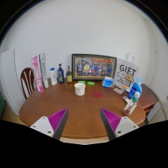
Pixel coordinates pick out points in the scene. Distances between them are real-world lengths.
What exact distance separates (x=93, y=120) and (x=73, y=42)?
85.8 cm

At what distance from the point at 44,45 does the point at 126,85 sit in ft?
3.935

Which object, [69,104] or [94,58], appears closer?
[69,104]

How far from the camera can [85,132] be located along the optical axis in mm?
318

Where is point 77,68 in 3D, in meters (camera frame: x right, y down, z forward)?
(-0.083, -0.199, 0.831)

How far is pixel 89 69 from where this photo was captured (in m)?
0.843

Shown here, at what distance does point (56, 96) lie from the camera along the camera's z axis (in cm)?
58.0

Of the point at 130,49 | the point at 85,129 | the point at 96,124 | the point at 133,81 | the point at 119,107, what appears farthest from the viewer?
the point at 130,49

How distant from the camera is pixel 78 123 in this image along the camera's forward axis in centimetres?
36.9

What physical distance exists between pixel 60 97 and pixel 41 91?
0.245 m

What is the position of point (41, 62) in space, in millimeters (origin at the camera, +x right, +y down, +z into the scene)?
(-431, -219, 549)

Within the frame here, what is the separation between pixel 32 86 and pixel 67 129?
0.967 m

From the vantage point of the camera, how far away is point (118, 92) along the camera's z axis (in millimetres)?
654

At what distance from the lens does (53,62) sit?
829 mm

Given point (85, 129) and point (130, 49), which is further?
point (130, 49)

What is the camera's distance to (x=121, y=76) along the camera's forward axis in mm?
712

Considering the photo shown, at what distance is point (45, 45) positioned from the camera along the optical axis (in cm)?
70.1

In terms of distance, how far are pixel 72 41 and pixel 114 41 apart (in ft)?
1.886

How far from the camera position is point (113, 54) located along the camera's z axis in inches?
32.09

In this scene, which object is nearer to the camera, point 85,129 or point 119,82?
point 85,129

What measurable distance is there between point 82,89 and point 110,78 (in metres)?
0.380

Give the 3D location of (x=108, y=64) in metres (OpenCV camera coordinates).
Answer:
(0.325, -0.264, 0.838)

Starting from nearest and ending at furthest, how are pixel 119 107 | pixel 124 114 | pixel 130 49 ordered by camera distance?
pixel 124 114 → pixel 119 107 → pixel 130 49
